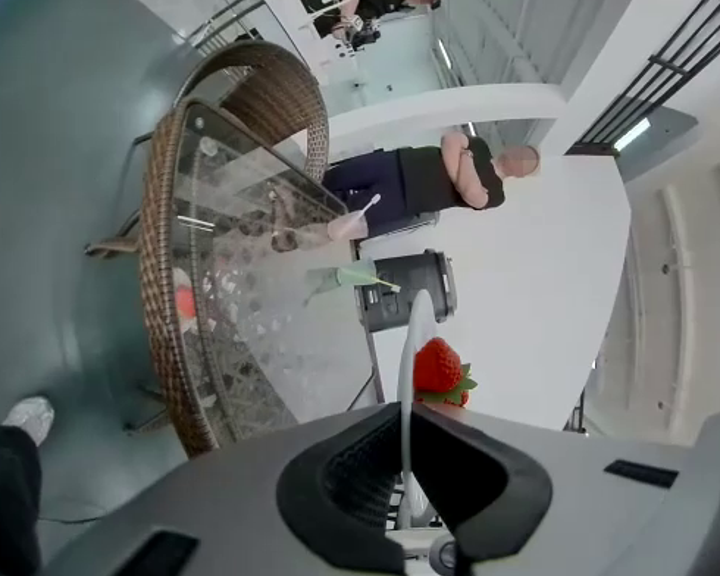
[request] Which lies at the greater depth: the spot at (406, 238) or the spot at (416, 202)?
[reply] The spot at (406, 238) is further away.
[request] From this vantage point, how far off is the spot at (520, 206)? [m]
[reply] 1.87 m from the camera.
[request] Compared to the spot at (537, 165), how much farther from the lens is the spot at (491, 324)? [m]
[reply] 1.12 m farther.
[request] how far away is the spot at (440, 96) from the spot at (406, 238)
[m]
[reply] The distance is about 1.32 m.
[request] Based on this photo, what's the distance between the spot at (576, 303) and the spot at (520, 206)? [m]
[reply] Looks like 1.23 m.
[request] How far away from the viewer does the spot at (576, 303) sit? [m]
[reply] 1.67 m or so.
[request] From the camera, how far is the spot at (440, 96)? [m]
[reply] About 1.32 m.
